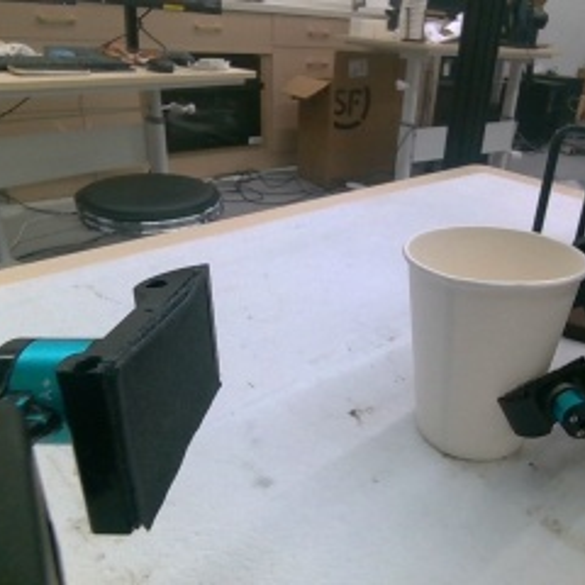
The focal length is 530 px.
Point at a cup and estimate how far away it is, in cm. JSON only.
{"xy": [488, 347], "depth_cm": 21.3}
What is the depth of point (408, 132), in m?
2.42
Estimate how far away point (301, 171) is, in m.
2.92
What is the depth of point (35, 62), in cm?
132.8
